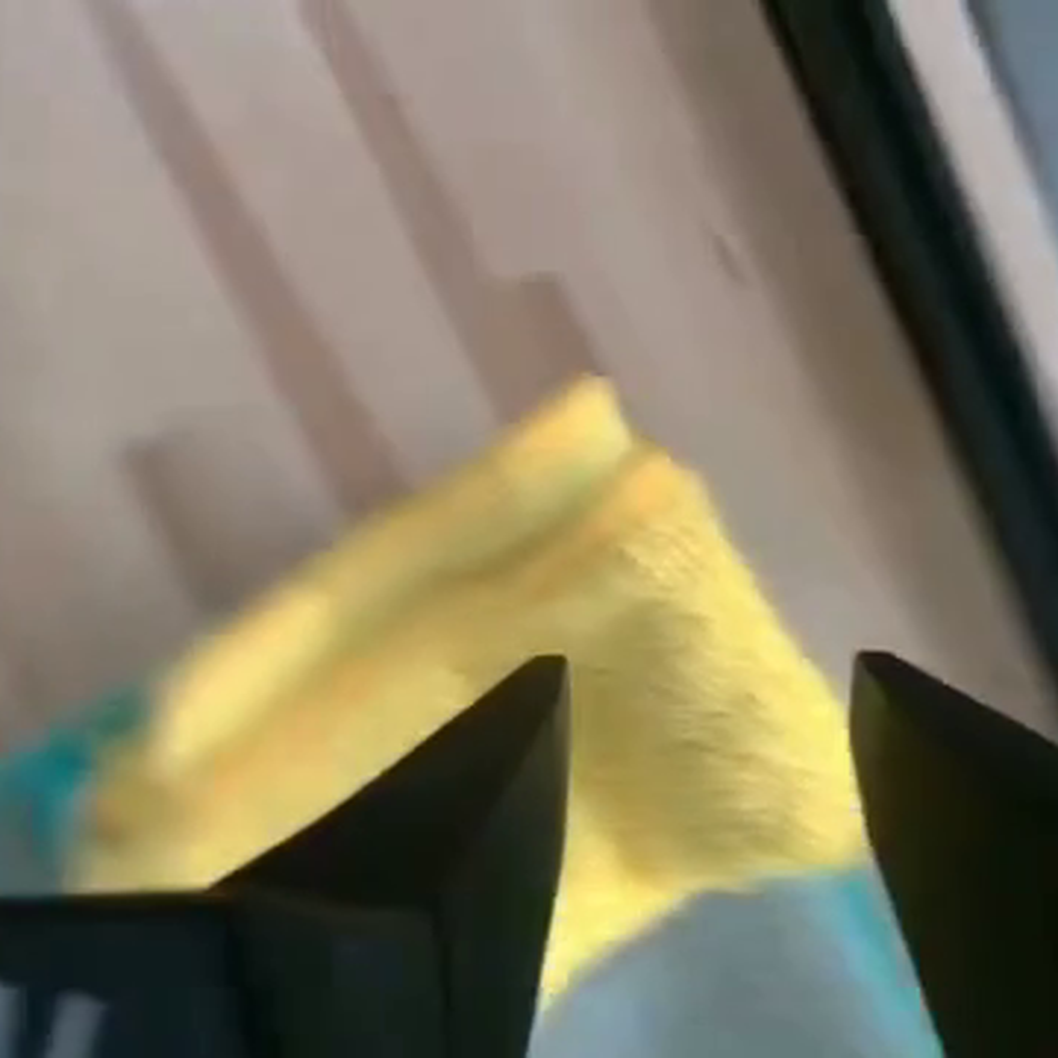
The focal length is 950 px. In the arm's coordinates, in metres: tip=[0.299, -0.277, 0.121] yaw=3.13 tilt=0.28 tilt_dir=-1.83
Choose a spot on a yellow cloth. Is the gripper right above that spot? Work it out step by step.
Yellow cloth: pixel (559, 553)
Where the gripper would land: (658, 601)
Offset right in the image ≈ -0.018 m
Offset up in the image ≈ 0.010 m
Image right, in the arm's axes = (cos(yaw), sin(yaw)) = (cos(3.13), sin(3.13)) = (-1.000, 0.012)
Image up, in the arm's axes = (-sin(yaw), cos(yaw)) = (-0.012, -1.000)
Move = offset right × image right + offset up × image up = -0.018 × (-1.000, 0.012) + 0.010 × (-0.012, -1.000) = (0.018, -0.010) m
New position = tip + move = (0.299, -0.277) + (0.018, -0.010) = (0.317, -0.287) m
Distance to move = √(0.018² + (-0.010)²) = 0.021 m
Lined up (within 0.02 m)? 0.021 ≥ 0.02, so no
